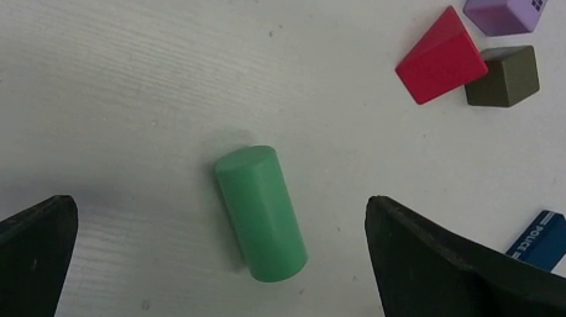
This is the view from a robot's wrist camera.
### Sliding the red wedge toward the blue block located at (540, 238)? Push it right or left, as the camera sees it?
Right

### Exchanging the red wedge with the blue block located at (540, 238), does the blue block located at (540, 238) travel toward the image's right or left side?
Left

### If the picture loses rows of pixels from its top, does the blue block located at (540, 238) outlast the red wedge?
Yes

